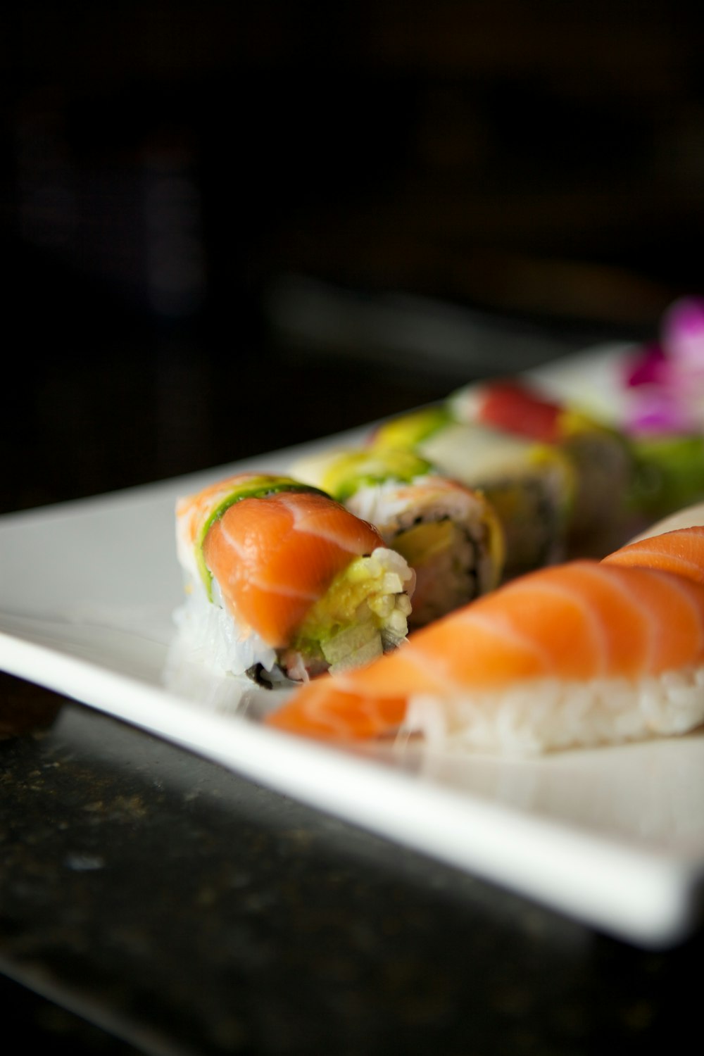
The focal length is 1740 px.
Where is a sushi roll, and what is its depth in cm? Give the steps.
Pixel: (285, 581)
Edge pixels: (177, 538), (405, 629)
Size in pixels = sqrt((405 - 177)**2 + (629 - 538)**2) = 245 px
Actual size ~ 4.6 cm
Depth = focal length * actual size / size in pixels = 1740 * 4.6 / 245 = 32.7 cm
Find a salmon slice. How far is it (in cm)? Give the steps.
Pixel: (283, 557)
Edge pixels: (222, 591), (353, 515)
Size in pixels = sqrt((353 - 222)**2 + (591 - 515)**2) = 151 px
Actual size ~ 2.8 cm
Depth = focal length * actual size / size in pixels = 1740 * 2.8 / 151 = 32.3 cm
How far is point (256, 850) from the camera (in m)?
0.289
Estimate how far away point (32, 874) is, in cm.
28.5
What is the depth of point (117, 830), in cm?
29.5
